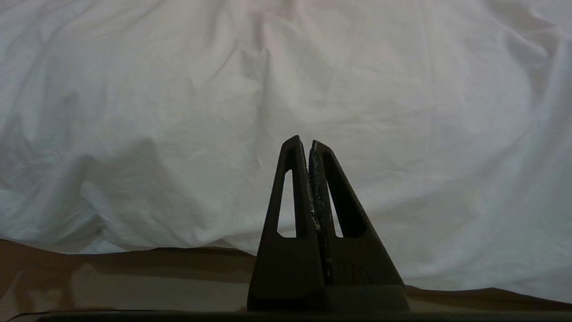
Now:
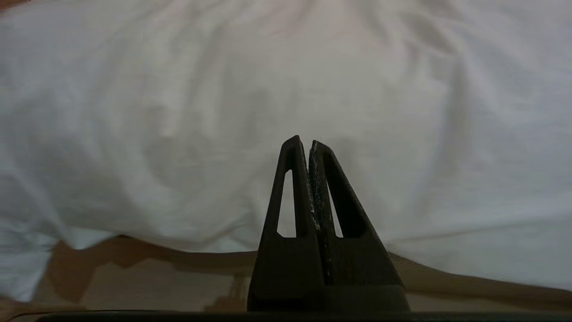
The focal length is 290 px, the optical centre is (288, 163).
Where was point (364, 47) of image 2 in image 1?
[185, 47]
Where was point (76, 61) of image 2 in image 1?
out of view
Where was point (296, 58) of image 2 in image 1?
[111, 61]
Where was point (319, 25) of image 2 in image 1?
[154, 26]
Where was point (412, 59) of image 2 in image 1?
[226, 58]
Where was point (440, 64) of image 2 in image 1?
[251, 63]
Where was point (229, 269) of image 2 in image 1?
[152, 270]
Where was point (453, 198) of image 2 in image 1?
[261, 197]
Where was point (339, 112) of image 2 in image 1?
[142, 113]
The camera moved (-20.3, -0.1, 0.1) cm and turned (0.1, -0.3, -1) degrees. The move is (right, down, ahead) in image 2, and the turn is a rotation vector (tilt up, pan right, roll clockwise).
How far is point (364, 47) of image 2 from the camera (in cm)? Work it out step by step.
In image 1: (185, 47)
Lens distortion: small
With the camera's turn undone = (185, 47) rotated by (-0.1, 0.3, 1) degrees = (189, 46)
Parallax in x = 189 − 364 = -175 px
Pixels from centre = 189 − 288 = -99 px
Depth = (focal length × move right − pixels from centre × move ahead) ÷ parallax = (290 × (-20.3) − (-99) × 0.1) ÷ (-175) = (-5887 − (-9.9)) ÷ (-175) = -5877.1 ÷ (-175) = 33.6 cm
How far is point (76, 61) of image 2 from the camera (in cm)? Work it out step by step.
In image 1: out of view, so can't triangulate
Estimated depth ≈ 35.4 cm
